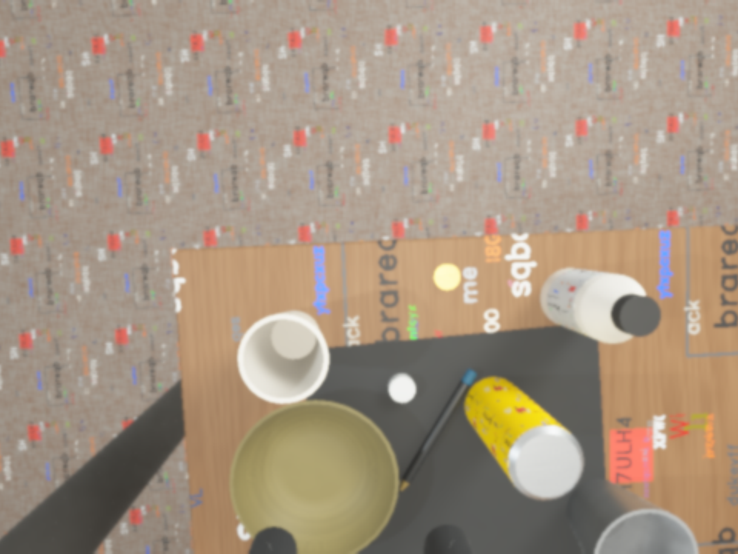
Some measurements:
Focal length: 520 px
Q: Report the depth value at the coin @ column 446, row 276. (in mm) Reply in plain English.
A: It's about 481 millimeters away.
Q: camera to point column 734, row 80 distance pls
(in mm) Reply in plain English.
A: That's 1382 millimeters.
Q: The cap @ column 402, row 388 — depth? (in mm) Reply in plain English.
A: 476 millimeters.
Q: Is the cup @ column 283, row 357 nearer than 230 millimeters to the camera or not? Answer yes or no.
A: no
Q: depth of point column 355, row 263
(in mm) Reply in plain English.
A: It's about 477 millimeters away.
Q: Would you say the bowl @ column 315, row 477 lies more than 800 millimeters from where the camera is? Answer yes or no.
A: no
